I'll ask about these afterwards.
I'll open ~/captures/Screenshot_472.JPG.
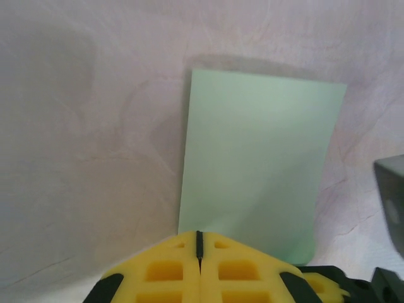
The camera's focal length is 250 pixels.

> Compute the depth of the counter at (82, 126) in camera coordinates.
~73 millimeters
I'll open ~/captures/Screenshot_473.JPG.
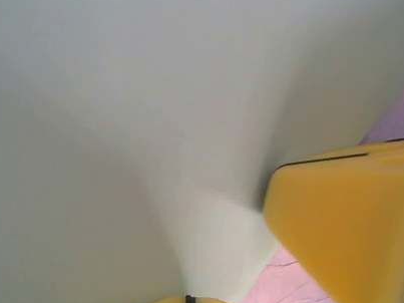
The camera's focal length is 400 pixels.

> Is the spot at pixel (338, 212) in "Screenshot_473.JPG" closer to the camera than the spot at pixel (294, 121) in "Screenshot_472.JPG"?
Yes
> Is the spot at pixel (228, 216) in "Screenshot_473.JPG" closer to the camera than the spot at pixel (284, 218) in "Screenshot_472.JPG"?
Yes
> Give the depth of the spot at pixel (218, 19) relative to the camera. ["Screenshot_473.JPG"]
~80 millimeters
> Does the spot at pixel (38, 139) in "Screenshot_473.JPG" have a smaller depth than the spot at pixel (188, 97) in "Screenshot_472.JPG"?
Yes
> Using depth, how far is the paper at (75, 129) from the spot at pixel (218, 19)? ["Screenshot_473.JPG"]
~36 millimeters
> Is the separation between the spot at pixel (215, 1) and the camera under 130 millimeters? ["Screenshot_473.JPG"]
Yes
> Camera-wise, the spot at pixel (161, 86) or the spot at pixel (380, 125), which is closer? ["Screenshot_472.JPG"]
The spot at pixel (161, 86)
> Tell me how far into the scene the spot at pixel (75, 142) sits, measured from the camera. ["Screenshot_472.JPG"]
~73 millimeters
